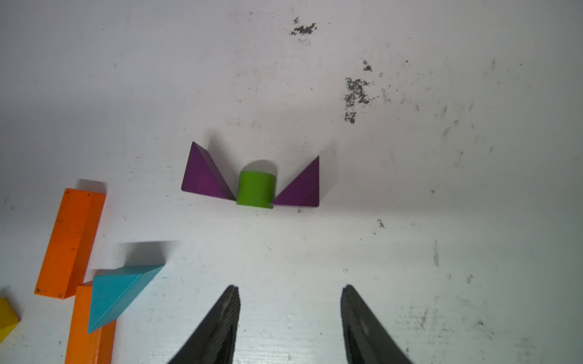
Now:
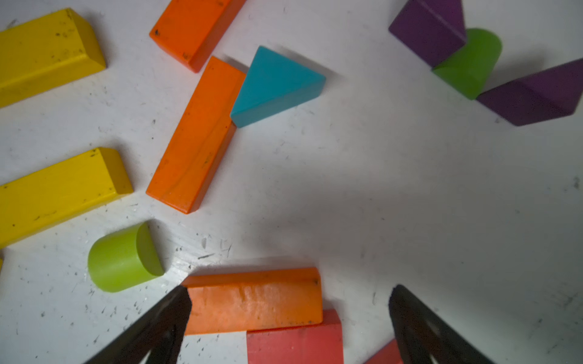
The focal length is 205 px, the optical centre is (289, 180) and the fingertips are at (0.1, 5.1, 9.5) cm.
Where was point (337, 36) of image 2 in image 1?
[165, 215]
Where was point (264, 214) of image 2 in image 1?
out of view
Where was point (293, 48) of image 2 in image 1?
[137, 239]
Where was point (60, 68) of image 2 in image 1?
out of view
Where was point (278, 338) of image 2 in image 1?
out of view
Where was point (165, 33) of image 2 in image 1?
[43, 288]
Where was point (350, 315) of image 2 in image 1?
out of view
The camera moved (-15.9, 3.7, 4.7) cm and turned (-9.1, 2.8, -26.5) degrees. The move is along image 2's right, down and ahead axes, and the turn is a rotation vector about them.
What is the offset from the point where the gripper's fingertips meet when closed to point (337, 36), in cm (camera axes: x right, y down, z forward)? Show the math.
Same point in image 1: (165, 215)
Lens distortion: small
Without the rotation = (165, 215) rotated by (9.1, -2.8, 26.5) degrees = (155, 120)
Disparity in x = 155 - 337 = -182 px
Pixels from centre = 155 - 289 = -134 px
Depth = (focal length * move right - pixels from centre * move ahead) / disparity = (205 * (-15.9) - (-134) * 4.7) / (-182) = (-3259.5 - (-629.8)) / (-182) = -2629.7 / (-182) = 14.4 cm
Right of the camera ≈ 3.4 cm
Down from the camera ≈ -9.4 cm
Offset = (right, down, depth) - fingertips = (3.4, -9.4, 14.4) - (0.1, 5.1, 9.5) = (3.3, -14.5, 4.9) cm
Between the fingers? no
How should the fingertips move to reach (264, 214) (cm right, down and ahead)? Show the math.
Same point in image 1: out of view, so can't triangulate
Depth ≈ 14.2 cm
Right of the camera ≈ -1.7 cm
Down from the camera ≈ 2.2 cm
Offset = (right, down, depth) - fingertips = (-1.7, 2.2, 14.2) - (0.1, 5.1, 9.5) = (-1.8, -2.9, 4.7) cm
Between the fingers? no
